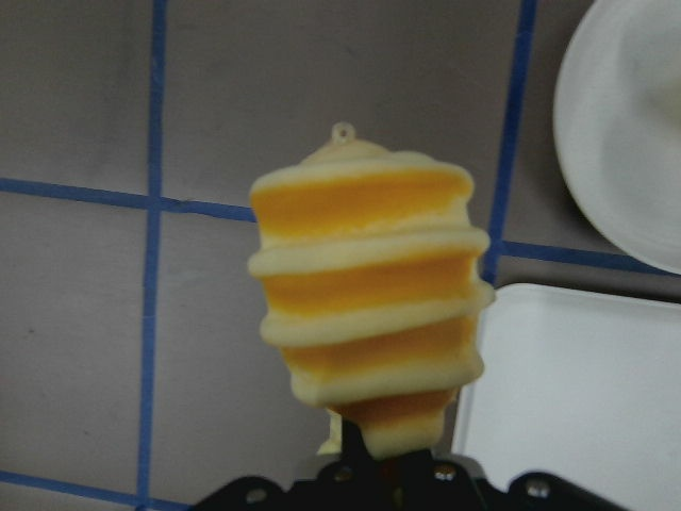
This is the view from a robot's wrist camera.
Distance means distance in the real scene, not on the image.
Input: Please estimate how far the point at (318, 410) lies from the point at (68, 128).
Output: About 27.1 centimetres
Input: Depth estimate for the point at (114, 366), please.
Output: About 37.8 centimetres
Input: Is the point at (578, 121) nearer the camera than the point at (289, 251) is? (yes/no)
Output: No
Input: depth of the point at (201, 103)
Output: About 33.7 centimetres
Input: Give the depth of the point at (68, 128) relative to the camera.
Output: About 34.9 centimetres
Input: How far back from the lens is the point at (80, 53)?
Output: About 33.9 centimetres
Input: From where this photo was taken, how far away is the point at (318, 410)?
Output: About 36.9 centimetres
